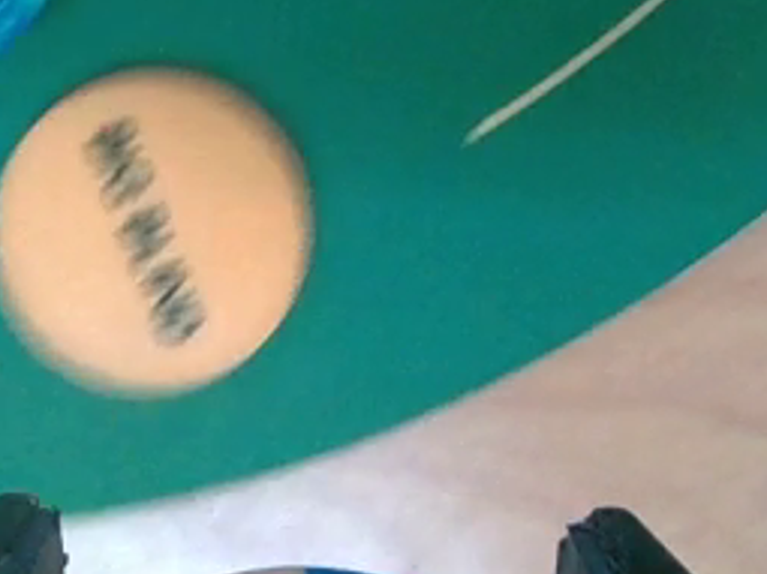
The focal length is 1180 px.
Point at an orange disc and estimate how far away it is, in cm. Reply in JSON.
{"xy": [154, 202], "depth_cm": 18.1}
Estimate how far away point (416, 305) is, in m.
0.185
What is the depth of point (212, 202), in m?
0.181
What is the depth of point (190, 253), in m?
0.182
